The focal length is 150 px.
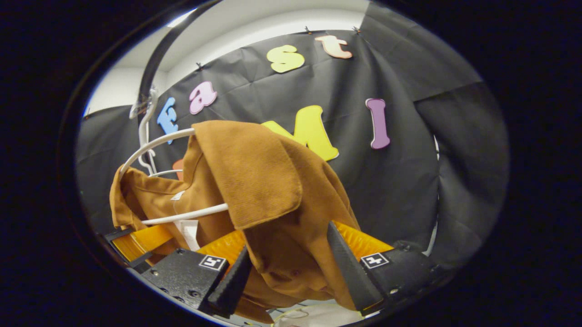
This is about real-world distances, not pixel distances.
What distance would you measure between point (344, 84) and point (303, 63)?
27.2cm

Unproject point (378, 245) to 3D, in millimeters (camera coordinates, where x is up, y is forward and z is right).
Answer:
(-64, 76, 61)

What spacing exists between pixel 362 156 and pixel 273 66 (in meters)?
0.740

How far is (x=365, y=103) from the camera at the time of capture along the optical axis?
0.616 meters

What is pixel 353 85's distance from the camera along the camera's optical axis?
60.9cm

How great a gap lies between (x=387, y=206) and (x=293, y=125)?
30.21 inches

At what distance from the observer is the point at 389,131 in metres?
0.638

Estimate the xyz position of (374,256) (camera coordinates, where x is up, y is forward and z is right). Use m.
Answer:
(-0.060, 0.060, 0.049)

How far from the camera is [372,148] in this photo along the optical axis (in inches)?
26.03

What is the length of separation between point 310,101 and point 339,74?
26.1cm

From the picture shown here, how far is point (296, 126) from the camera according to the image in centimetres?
67.0

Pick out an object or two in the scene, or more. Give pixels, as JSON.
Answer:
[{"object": "rail", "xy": [154, 59]}, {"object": "hamper", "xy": [313, 315]}, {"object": "jacket", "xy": [254, 177]}]

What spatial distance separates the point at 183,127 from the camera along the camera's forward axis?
695 mm

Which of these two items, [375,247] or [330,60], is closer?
[375,247]

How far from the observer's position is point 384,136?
2.105 ft

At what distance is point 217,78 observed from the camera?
2.092 feet

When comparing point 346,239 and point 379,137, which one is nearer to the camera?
point 346,239

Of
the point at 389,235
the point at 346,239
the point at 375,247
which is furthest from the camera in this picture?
the point at 389,235
